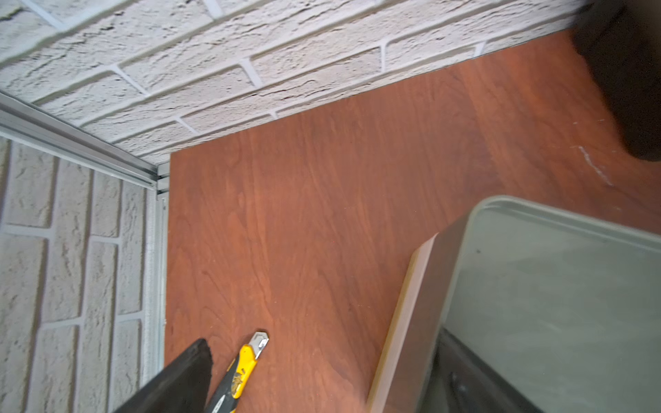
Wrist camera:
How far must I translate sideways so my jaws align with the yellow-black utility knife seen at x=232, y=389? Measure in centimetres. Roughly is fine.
12 to the left
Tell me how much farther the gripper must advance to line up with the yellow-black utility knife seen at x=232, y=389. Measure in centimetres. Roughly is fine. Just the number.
11
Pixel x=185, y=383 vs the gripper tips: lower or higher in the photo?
lower
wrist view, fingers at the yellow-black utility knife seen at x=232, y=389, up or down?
down
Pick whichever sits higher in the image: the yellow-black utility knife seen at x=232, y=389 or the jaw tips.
the jaw tips
